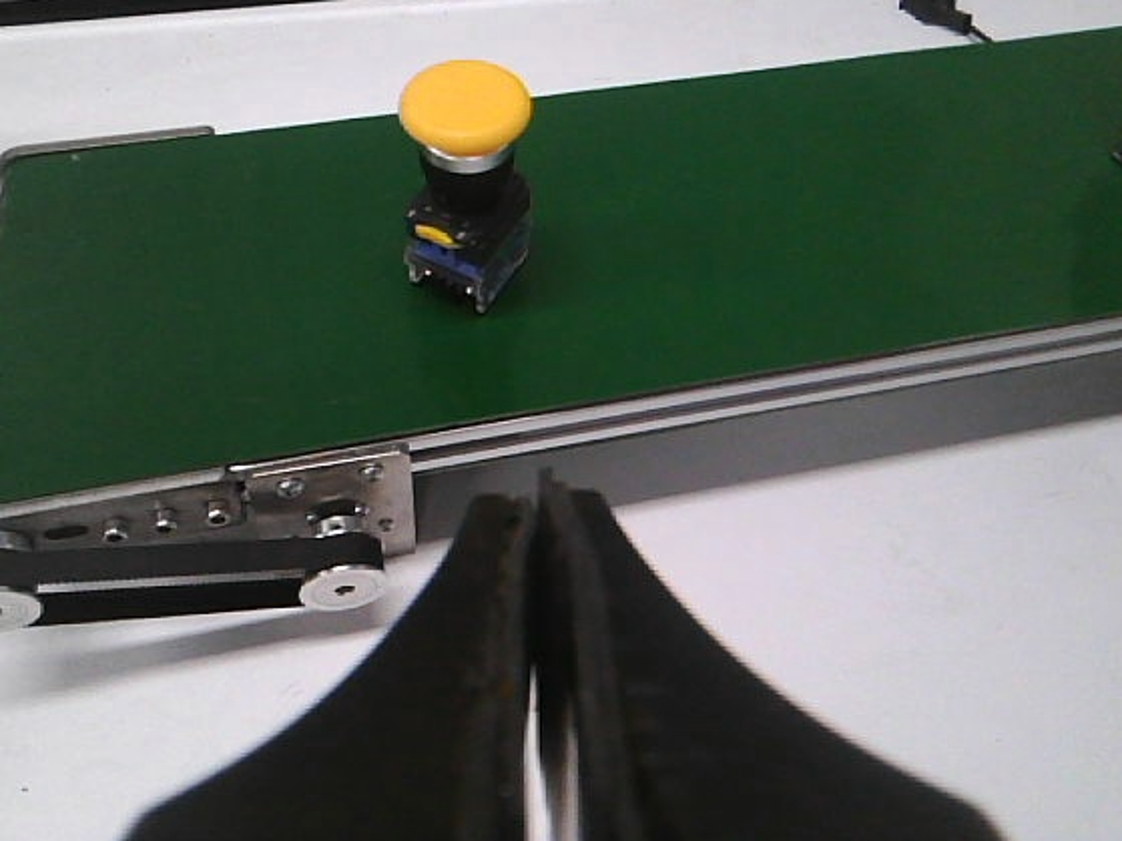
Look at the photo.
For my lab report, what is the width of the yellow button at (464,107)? 0.036 m
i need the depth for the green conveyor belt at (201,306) 0.330 m
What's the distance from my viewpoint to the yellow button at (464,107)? 0.270 m
